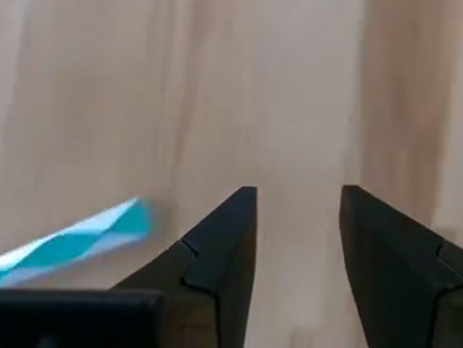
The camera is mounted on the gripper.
gripper pushed 2 centimeters where it points... still short of the teal-and-white striped strip at column 54, row 250? Write 1 for yes and 0 for no.
Answer: 1
How far left/right must the TCP travel to sit in line with the teal-and-white striped strip at column 54, row 250?
Answer: left 8.8 centimeters
